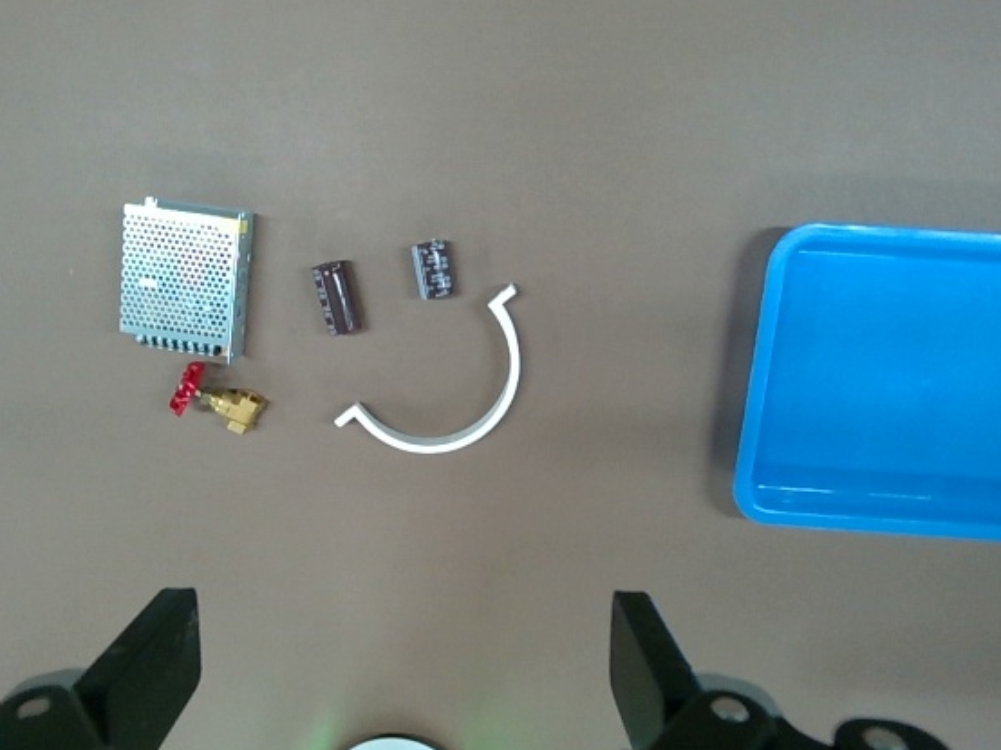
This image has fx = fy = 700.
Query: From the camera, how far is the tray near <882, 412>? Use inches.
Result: It's 24.6 inches away.
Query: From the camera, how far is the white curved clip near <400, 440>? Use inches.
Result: It's 24.8 inches away.
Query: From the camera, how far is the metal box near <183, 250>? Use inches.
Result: It's 23.1 inches away.
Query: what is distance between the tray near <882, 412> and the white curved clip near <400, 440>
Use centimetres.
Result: That's roughly 43.4 centimetres.
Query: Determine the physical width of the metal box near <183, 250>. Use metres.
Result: Maybe 0.106 metres.
